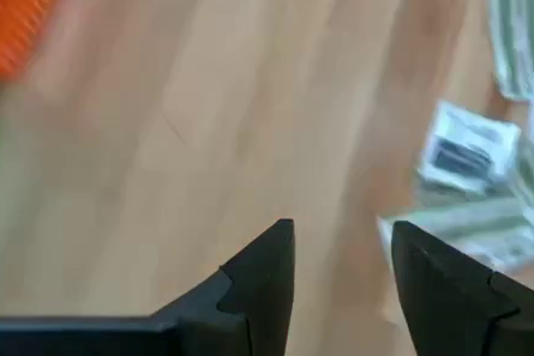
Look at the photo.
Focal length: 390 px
- Is the white packet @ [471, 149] narrower than 0.026 meters or not? (Y/N)
= N
- With the wrist camera held in place, toward which side should the white packet be moved to centre it horizontally in the image?
= left
